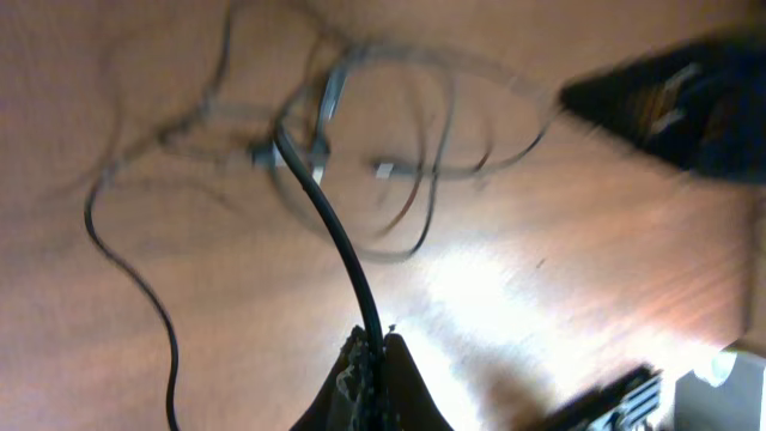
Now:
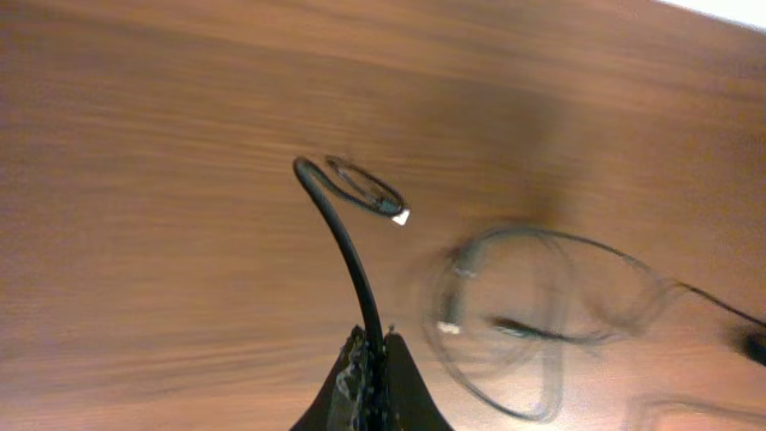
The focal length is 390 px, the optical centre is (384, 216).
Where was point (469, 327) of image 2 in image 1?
[340, 168]
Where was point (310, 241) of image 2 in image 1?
[95, 75]
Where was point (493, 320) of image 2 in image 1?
[366, 159]
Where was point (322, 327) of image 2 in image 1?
[142, 186]
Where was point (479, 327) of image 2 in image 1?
[350, 167]
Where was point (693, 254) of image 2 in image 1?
[580, 71]
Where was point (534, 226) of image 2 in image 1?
[404, 44]
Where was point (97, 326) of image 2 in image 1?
out of view
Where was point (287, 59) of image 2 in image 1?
out of view
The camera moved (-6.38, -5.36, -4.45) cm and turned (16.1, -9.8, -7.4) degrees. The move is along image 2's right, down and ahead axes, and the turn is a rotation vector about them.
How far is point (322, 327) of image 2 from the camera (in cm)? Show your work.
Match in image 1: (142, 186)
Lens distortion: small
Without the rotation = (142, 186) rotated by (-16.1, 9.8, 7.4) degrees = (223, 270)
Parallax in x = 223 - 322 = -99 px
Pixels from centre = 223 - 384 = -161 px
Depth = (focal length * move right - pixels from centre * move ahead) / parallax = (390 * (-6.38) - (-161) * (-4.45)) / (-99) = (-2488.2 - 716.45) / (-99) = -3204.65 / (-99) = 32.4 cm
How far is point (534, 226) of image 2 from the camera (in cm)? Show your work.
Match in image 1: (404, 44)
Lens distortion: small
Without the rotation = (404, 44) rotated by (-16.1, 9.8, 7.4) degrees = (482, 168)
Parallax in y = 168 - 226 = -58 px
Pixels from centre = 168 - 216 = -48 px
Depth = (focal length * move down - pixels from centre * move ahead) / parallax = (390 * (-5.36) - (-48) * (-4.45)) / (-58) = (-2090.4 - 213.6) / (-58) = -2304 / (-58) = 39.7 cm
